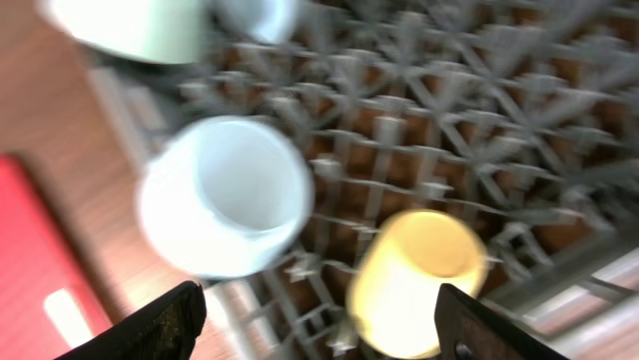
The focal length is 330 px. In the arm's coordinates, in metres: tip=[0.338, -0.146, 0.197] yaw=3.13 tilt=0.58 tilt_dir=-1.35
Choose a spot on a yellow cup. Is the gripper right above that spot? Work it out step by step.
Yellow cup: at (426, 253)
Going straight down, the gripper lands at: (350, 246)
Offset right in the image ≈ 0.049 m
Offset up in the image ≈ 0.005 m (measured parallel to the ground, though from here the point appears below the landing spot)
Image right, in the arm's axes = (cos(yaw), sin(yaw)) = (cos(3.13), sin(3.13)) = (-1.000, 0.012)
Image up, in the arm's axes = (-sin(yaw), cos(yaw)) = (-0.012, -1.000)
Move = offset right · image right + offset up · image up = 0.049 · (-1.000, 0.012) + 0.005 · (-0.012, -1.000) = (-0.049, -0.004) m
Target = tip + move = (0.338, -0.146) + (-0.049, -0.004) = (0.289, -0.150) m
Distance to move = √((-0.049)² + (-0.004)²) = 0.049 m
Lined up (within 0.02 m)? 0.049 ≥ 0.02, so no
